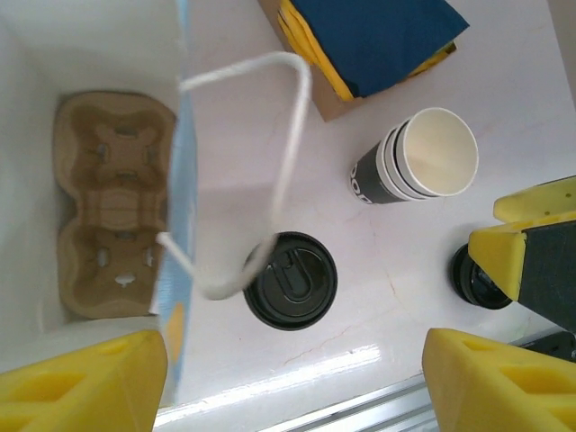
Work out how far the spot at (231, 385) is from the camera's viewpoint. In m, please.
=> 0.40 metres.
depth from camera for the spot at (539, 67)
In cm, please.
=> Roughly 60 centimetres from the viewpoint.
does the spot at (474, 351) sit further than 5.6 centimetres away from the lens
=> Yes.
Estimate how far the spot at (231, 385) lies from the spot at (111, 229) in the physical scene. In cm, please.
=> Roughly 22 centimetres in a straight line.
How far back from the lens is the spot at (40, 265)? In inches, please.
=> Its depth is about 12 inches.
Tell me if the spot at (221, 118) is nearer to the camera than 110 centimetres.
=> Yes.
